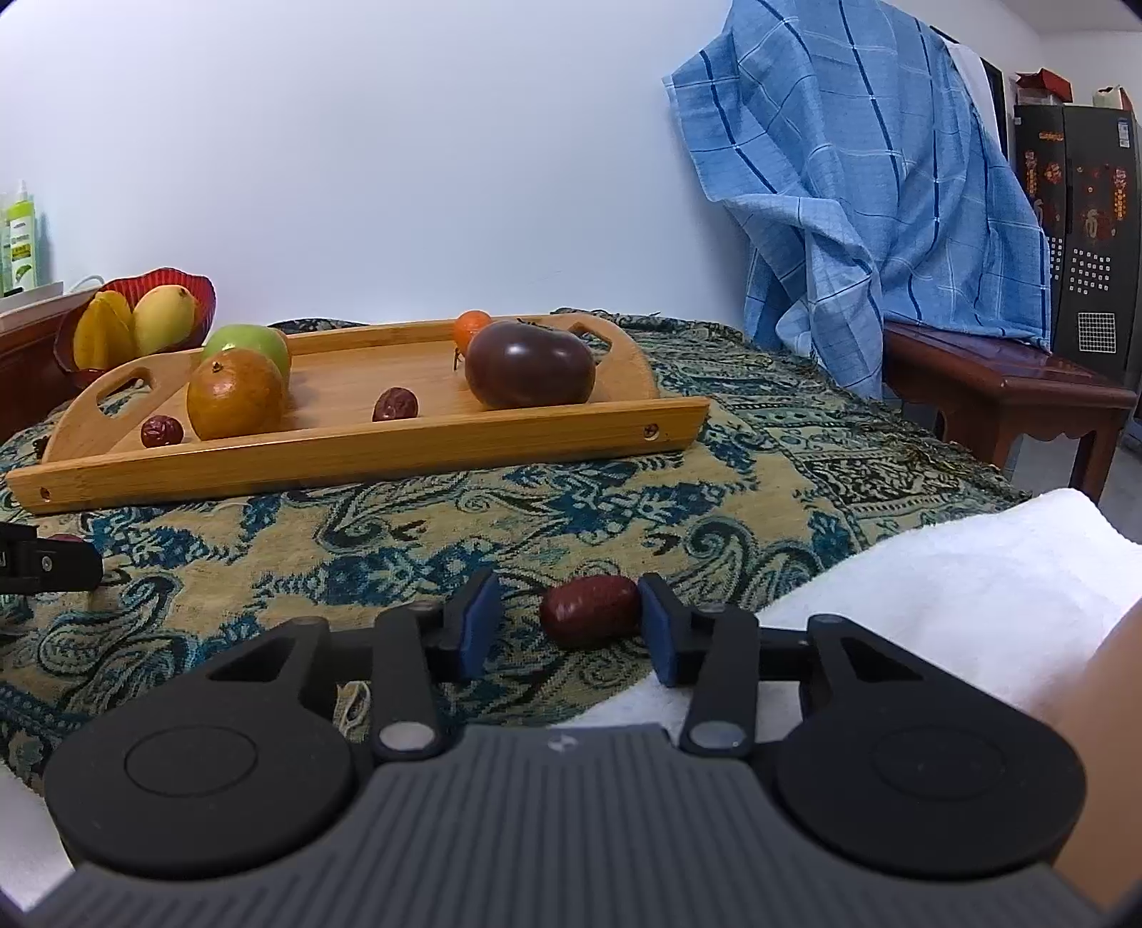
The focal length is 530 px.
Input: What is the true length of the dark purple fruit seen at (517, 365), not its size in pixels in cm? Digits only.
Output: 6.4
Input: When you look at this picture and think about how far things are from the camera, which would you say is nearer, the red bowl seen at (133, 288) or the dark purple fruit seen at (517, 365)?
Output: dark purple fruit
